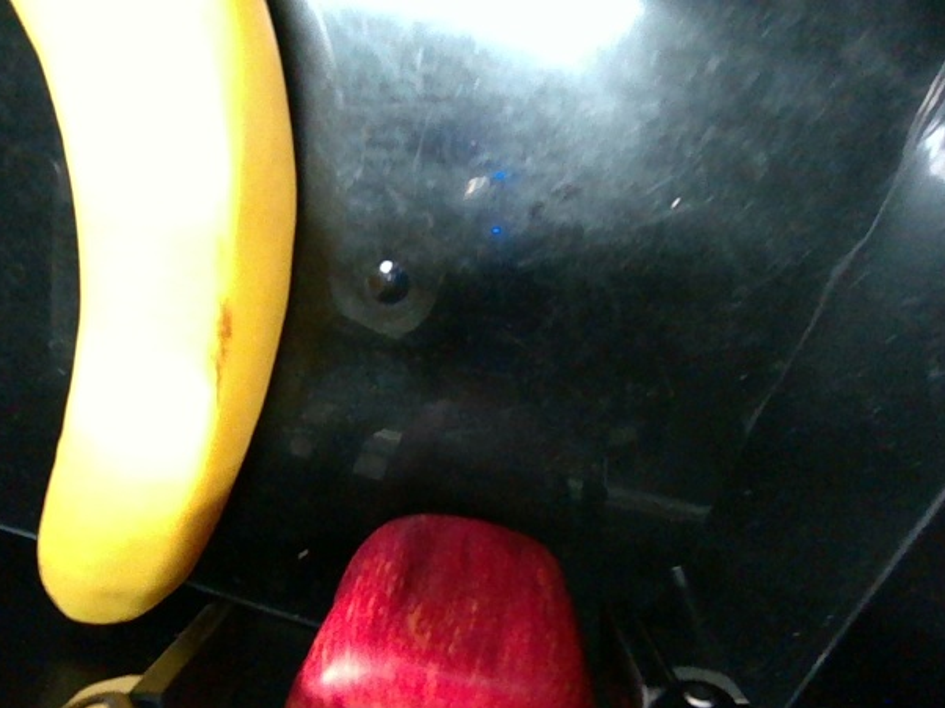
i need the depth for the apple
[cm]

approx. 11.4 cm

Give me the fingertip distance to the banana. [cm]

approx. 13.4 cm

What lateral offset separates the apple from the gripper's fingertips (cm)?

right: 0.7 cm

